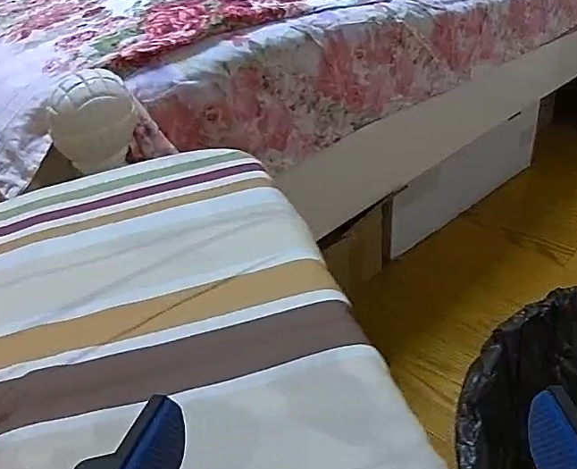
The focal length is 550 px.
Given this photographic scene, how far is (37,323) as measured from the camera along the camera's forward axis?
245 millimetres

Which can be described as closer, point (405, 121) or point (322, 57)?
point (322, 57)

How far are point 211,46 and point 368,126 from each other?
33.1 cm

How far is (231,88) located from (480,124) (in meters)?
0.707

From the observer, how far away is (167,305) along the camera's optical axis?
0.815ft

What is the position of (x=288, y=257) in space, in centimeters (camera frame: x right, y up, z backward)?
(0.0, -1.2, -27.3)

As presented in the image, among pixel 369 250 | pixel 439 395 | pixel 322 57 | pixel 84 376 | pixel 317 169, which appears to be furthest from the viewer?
pixel 369 250

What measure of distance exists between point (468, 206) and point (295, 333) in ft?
4.009

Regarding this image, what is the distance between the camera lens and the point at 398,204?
3.702 feet

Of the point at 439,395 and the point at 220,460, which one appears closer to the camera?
the point at 220,460

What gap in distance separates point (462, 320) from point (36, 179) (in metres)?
0.840

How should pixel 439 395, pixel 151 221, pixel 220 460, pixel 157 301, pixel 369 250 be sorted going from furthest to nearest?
pixel 369 250
pixel 439 395
pixel 151 221
pixel 157 301
pixel 220 460

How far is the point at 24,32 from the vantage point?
2.413 ft

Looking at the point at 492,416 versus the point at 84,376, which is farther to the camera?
the point at 492,416

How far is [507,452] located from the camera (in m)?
0.288

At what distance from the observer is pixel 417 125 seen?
0.979 meters

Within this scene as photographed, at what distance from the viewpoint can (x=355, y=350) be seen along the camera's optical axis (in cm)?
22.1

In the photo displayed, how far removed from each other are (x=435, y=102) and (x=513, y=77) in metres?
0.334

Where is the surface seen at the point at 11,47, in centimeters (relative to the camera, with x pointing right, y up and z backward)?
(-41.7, 27.6, -70.6)

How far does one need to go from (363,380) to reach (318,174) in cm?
65.4

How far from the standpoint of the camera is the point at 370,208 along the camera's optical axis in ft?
3.219

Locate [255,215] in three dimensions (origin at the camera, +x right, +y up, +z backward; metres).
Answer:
(-0.018, 0.010, -0.305)

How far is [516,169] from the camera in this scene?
4.806ft
